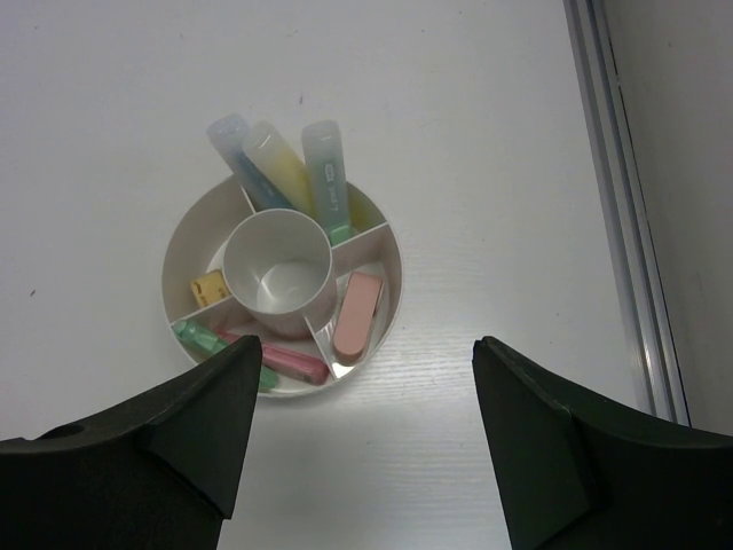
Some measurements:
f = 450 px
Operator: What distance is the spot at pixel (318, 125) from the camera at? Tell me briefly.
Robot: About 25.2 cm.
Operator: How far back is the spot at pixel (57, 34) relative to the spot at pixel (21, 338), as seen by the camera? Tell me briefly.
Robot: Depth difference is 7.6 cm.
Operator: How distant is the spot at pixel (452, 407) from the spot at pixel (310, 470)? Tell me briefly.
Robot: Best guess: 11.7 cm.
Operator: How far does the spot at pixel (102, 248) sit from the spot at pixel (21, 338)? Tell me briefly.
Robot: Close to 9.0 cm.
Operator: Tell me how far into the scene the spot at pixel (712, 138) sits, measured from the camera. Tell me briefly.
Robot: I'd say 36.5 cm.
Operator: depth of the spot at pixel (310, 470)
Tell me briefly.
Robot: 33.0 cm, roughly.
Operator: Determine whether the spot at pixel (452, 407) is located at a distance greater than 58 cm from the camera. (Y/N)
Robot: N
Operator: Tell me the distance from the viewpoint to the spot at pixel (102, 248). Tell me briefly.
Robot: Somewhere near 36.7 cm.
